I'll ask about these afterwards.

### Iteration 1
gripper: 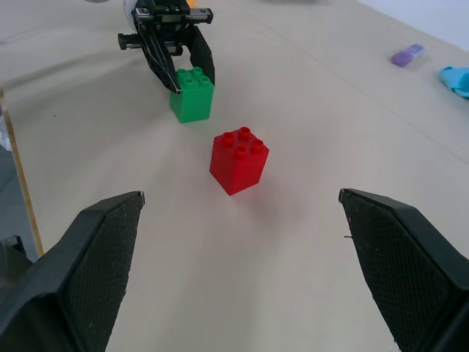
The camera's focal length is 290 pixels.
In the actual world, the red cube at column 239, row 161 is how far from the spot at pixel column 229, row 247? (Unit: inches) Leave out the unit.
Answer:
2.4
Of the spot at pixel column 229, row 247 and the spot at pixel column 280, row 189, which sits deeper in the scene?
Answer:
spot at pixel column 280, row 189
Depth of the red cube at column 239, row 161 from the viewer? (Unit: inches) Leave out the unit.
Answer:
8.2

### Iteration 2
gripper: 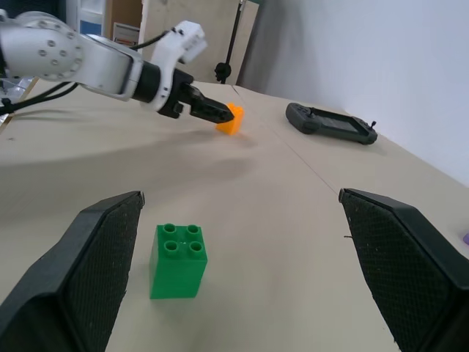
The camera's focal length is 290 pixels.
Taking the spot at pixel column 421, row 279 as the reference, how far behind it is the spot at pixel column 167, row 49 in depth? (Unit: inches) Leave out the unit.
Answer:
11.0
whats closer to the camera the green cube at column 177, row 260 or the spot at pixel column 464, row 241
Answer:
green cube at column 177, row 260
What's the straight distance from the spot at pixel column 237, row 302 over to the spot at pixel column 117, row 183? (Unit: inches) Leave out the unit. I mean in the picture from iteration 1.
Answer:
5.0
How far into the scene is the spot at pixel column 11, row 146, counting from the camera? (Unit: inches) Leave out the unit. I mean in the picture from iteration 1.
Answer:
9.1
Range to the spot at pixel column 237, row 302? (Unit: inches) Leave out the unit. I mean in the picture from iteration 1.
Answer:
6.9
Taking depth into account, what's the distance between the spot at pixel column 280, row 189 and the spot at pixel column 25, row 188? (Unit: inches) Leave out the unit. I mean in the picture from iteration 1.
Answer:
7.7
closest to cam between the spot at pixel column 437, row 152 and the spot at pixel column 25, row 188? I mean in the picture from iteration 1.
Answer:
spot at pixel column 25, row 188
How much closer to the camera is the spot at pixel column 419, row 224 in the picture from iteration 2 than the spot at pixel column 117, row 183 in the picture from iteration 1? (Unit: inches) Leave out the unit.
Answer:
6.1
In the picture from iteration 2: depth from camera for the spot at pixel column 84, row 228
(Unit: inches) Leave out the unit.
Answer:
2.7
